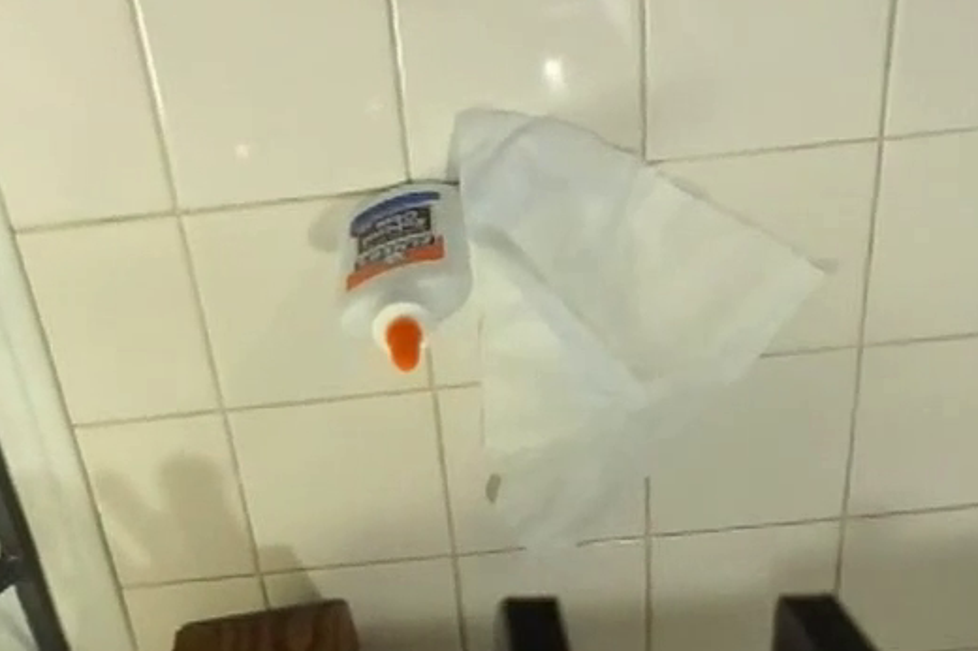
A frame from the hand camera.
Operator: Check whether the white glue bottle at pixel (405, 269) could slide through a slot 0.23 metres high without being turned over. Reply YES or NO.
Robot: YES
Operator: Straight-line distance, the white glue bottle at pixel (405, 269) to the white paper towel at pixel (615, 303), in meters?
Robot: 0.154
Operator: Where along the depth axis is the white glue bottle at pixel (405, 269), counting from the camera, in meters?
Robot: 0.581
